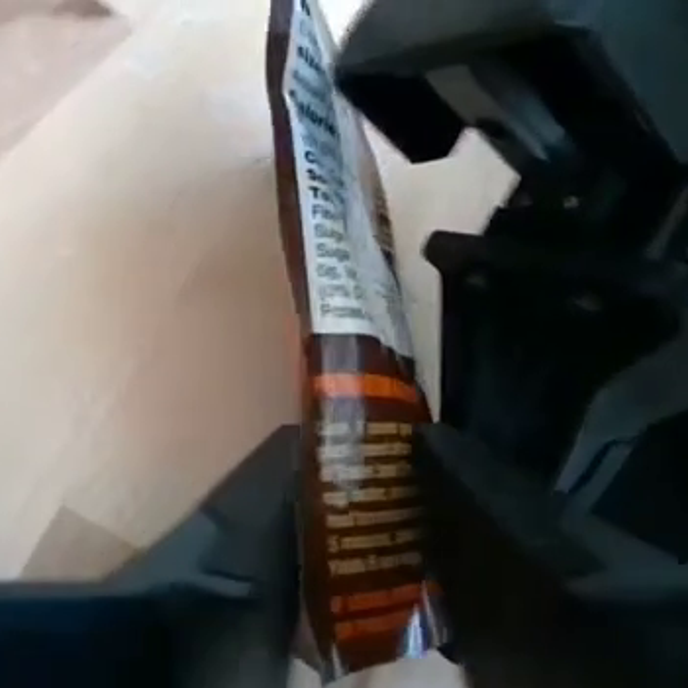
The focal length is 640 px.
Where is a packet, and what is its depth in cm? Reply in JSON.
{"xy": [369, 590], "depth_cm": 8.9}
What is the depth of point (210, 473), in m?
0.12
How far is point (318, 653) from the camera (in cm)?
8.8
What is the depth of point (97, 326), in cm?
11.7
